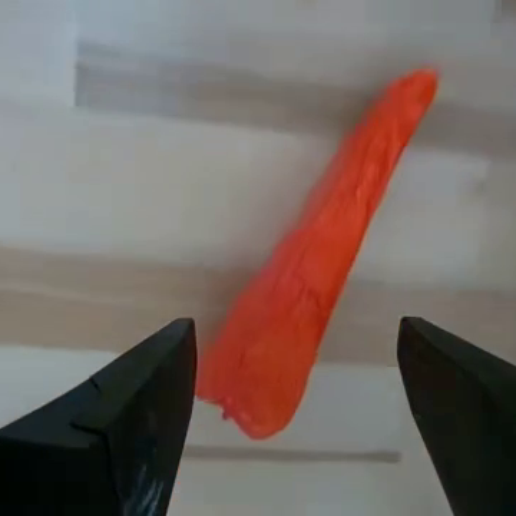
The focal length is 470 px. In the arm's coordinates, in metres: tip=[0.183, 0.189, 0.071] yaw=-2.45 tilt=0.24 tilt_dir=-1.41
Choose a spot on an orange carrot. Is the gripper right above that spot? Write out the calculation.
Orange carrot: at (257, 360)
Going straight down, the gripper lands at: (261, 283)
Offset right in the picture ≈ -0.003 m
Offset up in the picture ≈ -0.024 m
Picture right, in the arm's axes = (cos(yaw), sin(yaw)) = (cos(-2.45), sin(-2.45)) = (-0.770, -0.638)
Picture up, in the arm's axes = (-sin(yaw), cos(yaw)) = (0.638, -0.770)
Move = offset right × picture right + offset up × picture up = -0.003 × (-0.770, -0.638) + (-0.024) × (0.638, -0.770) = (-0.013, 0.020) m
Target = tip + move = (0.183, 0.189) + (-0.013, 0.020) = (0.170, 0.209) m
Length of the move = √((-0.013)² + 0.020²) = 0.024 m
Lined up (within 0.02 m)? 0.024 ≥ 0.02, so no
